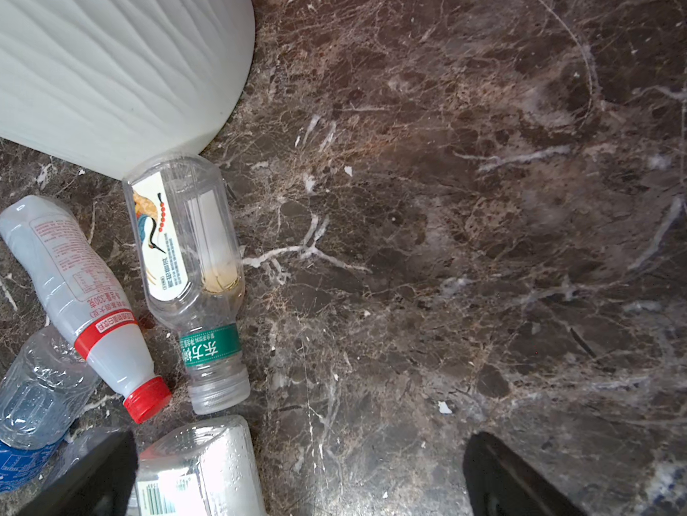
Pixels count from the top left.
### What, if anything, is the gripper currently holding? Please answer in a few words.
Nothing; it is empty.

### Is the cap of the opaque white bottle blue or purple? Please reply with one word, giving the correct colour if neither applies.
Red

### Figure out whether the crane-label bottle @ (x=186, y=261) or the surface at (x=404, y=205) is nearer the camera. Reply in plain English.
The crane-label bottle @ (x=186, y=261), I think.

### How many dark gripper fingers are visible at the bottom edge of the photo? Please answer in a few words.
Two gripper fingers.

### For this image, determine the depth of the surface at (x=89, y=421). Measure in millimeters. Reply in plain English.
I'd estimate 263 mm.

